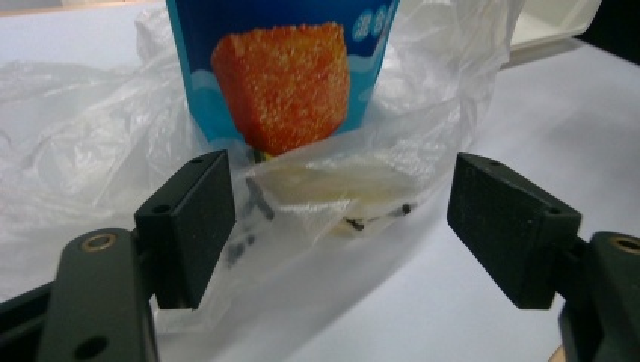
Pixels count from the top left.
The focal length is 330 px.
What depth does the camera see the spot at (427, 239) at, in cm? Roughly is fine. 21 centimetres.
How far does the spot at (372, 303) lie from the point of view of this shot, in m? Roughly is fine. 0.18 metres or so.
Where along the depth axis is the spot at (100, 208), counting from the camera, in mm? The spot at (100, 208) sits about 191 millimetres away.
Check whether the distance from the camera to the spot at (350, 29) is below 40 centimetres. yep
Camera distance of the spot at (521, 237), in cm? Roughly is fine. 8 centimetres or so.
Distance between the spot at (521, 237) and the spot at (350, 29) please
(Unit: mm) Straight line: 140 millimetres.
